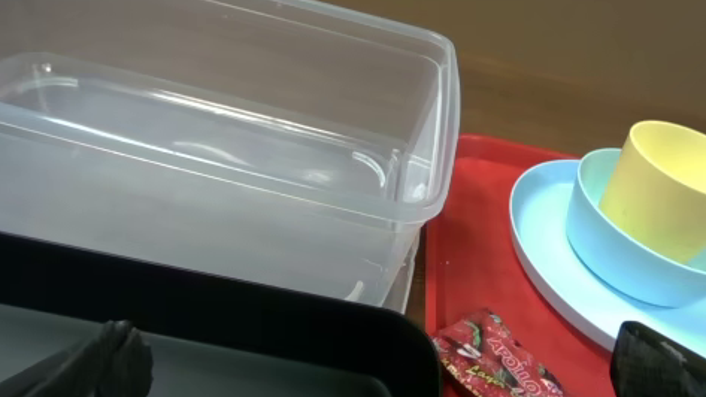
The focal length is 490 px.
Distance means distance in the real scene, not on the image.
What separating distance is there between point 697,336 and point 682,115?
0.378 m

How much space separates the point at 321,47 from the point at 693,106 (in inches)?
20.18

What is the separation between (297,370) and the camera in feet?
0.778

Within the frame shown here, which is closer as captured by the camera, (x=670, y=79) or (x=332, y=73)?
(x=332, y=73)

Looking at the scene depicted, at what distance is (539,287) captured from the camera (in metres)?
0.294

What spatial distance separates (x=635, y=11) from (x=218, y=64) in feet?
1.515

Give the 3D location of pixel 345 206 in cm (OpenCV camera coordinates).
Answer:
(-0.3, 0.3, 18.4)

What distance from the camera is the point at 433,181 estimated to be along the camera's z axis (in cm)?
19.4

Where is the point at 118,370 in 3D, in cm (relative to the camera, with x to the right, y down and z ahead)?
(-4.1, 3.0, 8.9)

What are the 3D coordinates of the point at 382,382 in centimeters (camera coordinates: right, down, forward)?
(1.5, 8.8, 23.6)

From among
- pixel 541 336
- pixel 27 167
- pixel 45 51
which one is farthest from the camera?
pixel 45 51

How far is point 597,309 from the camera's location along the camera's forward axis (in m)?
0.292

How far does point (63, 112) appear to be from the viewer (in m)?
0.357

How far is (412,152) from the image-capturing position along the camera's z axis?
345mm

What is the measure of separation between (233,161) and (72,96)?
141mm

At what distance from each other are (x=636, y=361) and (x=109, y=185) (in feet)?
0.670

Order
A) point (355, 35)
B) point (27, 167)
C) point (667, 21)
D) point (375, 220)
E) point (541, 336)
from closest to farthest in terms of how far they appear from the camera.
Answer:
point (375, 220), point (27, 167), point (541, 336), point (355, 35), point (667, 21)

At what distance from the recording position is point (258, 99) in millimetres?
374

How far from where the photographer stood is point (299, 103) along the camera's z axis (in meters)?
0.368

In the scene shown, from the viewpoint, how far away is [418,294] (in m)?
0.284

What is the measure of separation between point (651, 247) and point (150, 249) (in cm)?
28.5

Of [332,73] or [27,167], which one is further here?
[332,73]
